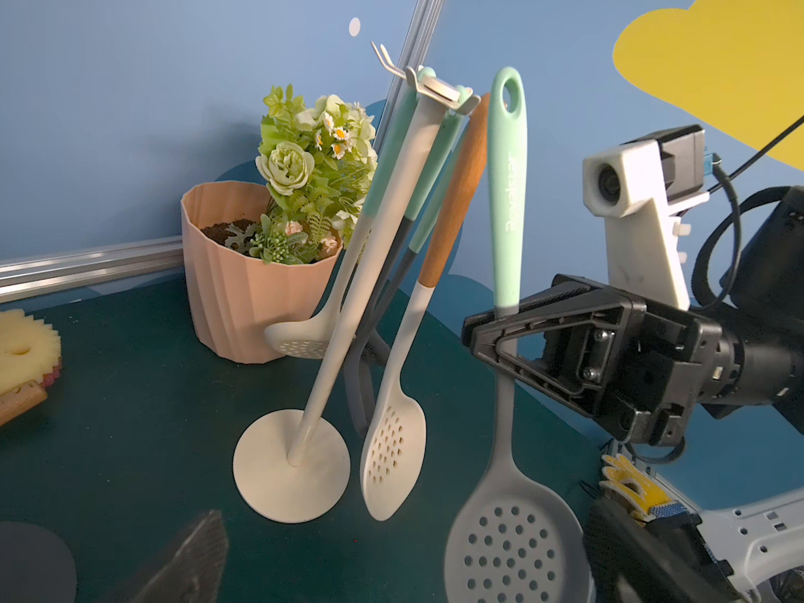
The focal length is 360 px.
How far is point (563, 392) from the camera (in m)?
0.209
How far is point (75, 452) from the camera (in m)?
0.354
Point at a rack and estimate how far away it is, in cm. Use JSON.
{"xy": [282, 488], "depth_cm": 40.7}
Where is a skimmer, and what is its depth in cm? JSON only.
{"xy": [507, 208], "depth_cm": 18.4}
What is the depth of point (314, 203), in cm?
40.5
